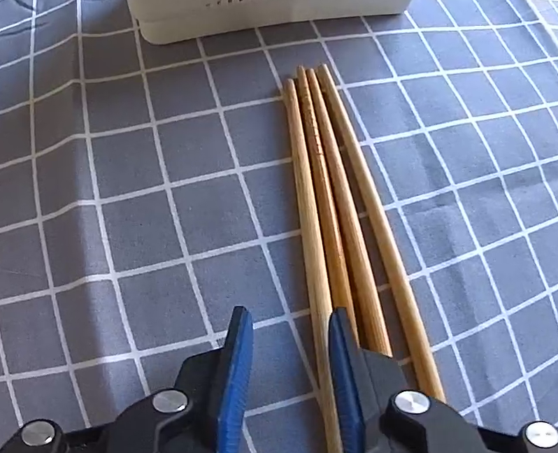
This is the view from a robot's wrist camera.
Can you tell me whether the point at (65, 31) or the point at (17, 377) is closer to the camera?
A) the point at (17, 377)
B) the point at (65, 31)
A)
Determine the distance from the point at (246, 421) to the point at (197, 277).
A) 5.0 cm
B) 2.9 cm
A)
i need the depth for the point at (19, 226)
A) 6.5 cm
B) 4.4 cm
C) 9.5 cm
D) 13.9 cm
D)
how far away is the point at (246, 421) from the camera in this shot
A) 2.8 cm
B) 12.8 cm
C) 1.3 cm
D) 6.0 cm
B)
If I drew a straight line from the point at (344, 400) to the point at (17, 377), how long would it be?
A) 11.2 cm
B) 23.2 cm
A)
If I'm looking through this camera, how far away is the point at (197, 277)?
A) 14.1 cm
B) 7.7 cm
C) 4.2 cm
A)
